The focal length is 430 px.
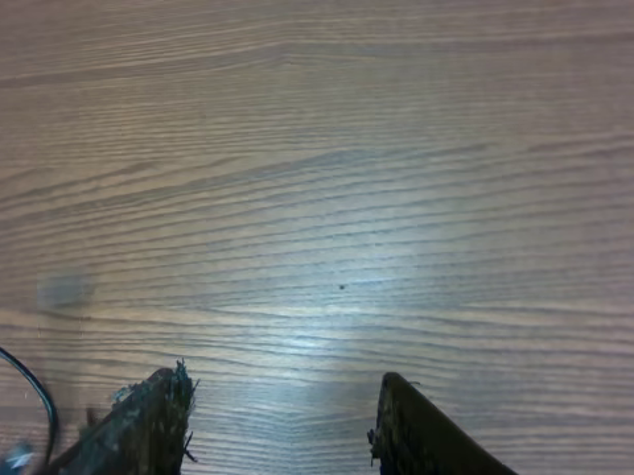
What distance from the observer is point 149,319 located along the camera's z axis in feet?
1.031

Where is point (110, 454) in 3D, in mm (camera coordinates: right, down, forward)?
(-28, 30, 56)

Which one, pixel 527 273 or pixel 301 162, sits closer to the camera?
pixel 527 273

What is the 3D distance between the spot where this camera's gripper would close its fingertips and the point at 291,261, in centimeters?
22.4

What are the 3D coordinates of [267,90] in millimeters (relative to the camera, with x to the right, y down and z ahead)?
(-42, -122, 352)

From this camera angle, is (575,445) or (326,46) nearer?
(575,445)

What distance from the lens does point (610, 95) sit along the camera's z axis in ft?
1.090

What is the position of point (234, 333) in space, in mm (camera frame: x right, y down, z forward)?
(-61, 70, 309)

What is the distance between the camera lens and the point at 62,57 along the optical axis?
1.230 feet

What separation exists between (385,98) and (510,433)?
0.834ft

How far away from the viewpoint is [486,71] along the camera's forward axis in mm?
343

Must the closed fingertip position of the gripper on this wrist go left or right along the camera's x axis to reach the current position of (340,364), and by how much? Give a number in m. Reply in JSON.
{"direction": "right", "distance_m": 0.022}

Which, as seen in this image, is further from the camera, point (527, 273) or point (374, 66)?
point (374, 66)

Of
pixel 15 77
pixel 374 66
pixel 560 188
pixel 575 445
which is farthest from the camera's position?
pixel 15 77

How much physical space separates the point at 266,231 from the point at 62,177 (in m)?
0.184

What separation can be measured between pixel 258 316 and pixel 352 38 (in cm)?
23.9

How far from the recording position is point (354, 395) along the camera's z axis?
11.58 inches

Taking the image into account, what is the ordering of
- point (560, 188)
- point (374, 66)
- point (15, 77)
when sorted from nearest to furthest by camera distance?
point (560, 188)
point (374, 66)
point (15, 77)

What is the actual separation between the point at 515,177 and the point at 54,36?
420mm

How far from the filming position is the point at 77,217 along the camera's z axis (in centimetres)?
33.7

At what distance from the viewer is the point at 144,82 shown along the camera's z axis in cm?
36.2

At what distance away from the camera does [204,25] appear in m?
0.371

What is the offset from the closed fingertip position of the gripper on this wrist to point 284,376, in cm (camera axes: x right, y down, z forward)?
(-1.6, 6.3, 20.5)

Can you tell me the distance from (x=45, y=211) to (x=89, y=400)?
0.158 metres

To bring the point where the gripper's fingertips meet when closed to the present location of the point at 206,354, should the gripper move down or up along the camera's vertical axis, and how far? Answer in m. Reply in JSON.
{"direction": "down", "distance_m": 0.050}

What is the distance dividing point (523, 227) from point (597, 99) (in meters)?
0.116

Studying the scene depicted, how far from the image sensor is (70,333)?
0.316m
